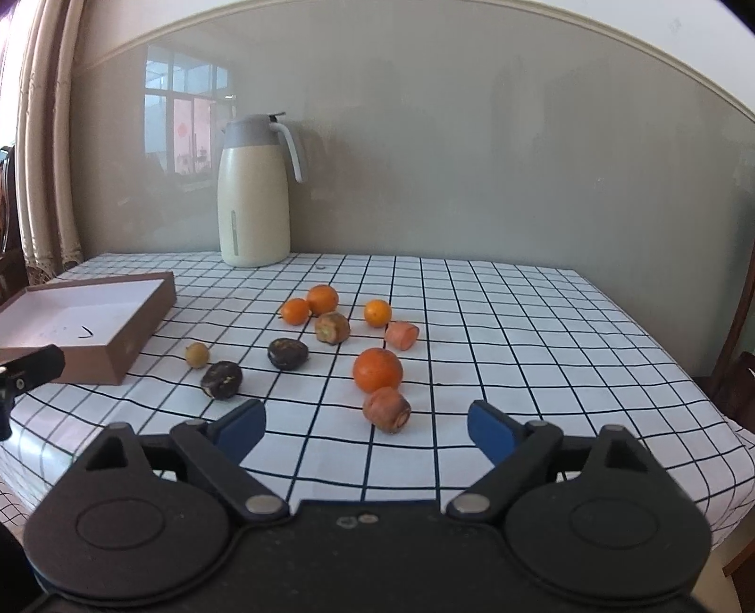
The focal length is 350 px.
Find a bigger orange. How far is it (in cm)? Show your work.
Pixel: (376, 369)
Opposite edges: (352, 374), (401, 364)
Size in the image = √((401 - 352)² + (374 - 364)²) = 50 px
True size ≈ 4.3 cm
Distance from the camera = focal length · true size / size in the image = 350 · 4.3 / 50 = 30.1 cm
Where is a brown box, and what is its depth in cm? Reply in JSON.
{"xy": [100, 322], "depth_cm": 39.8}
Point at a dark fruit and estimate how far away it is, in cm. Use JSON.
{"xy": [221, 382], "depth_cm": 27.7}
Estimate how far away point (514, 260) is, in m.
0.666
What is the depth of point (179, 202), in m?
0.683
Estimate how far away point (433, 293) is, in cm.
51.8
